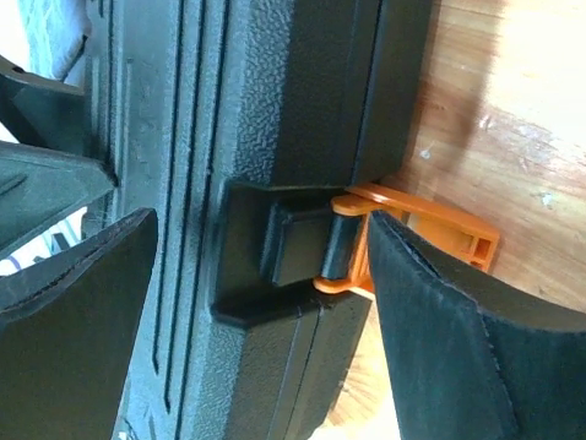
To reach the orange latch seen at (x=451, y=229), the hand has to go right.
